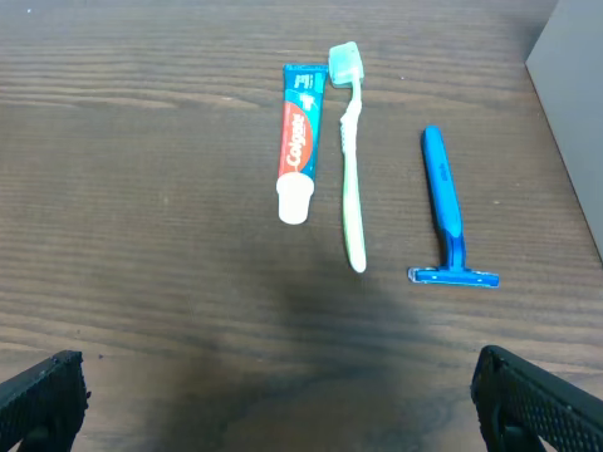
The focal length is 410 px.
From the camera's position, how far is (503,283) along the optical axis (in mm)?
222

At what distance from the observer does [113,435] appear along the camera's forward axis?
175 mm

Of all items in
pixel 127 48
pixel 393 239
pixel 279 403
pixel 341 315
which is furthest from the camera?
pixel 127 48

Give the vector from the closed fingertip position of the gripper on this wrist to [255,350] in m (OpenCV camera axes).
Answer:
(-0.014, 0.027, 0.103)

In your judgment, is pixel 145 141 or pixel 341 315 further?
pixel 145 141

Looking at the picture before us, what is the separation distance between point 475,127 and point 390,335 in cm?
16.5

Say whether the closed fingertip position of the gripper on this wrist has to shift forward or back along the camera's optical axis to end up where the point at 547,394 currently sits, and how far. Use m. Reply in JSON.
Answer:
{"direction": "back", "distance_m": 0.023}

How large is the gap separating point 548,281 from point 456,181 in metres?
0.076

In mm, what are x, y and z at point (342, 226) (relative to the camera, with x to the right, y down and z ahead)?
(23, 0, 239)

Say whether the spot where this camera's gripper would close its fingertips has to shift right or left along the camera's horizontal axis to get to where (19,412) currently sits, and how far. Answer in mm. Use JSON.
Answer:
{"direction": "left", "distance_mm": 42}

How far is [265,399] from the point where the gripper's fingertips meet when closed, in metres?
0.102

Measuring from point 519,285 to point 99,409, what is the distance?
21.8cm

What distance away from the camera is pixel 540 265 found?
0.749 ft

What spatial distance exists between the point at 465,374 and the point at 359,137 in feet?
0.693

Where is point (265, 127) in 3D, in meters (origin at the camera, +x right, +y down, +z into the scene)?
(-0.026, -0.069, 0.284)

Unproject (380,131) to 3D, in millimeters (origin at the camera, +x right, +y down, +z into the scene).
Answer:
(53, -65, 283)

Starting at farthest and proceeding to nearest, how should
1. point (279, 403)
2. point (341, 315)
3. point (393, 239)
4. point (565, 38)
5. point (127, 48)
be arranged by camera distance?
point (127, 48)
point (565, 38)
point (393, 239)
point (341, 315)
point (279, 403)

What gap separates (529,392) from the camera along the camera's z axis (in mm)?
75

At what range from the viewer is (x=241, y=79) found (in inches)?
12.33

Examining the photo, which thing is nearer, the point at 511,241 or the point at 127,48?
the point at 511,241

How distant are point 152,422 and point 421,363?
0.127 m

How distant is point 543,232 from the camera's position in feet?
0.788

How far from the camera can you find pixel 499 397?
0.251ft

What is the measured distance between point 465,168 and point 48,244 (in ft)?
0.849

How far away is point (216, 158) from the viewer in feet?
0.875

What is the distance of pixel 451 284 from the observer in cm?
21.8

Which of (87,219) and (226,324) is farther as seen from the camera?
(87,219)
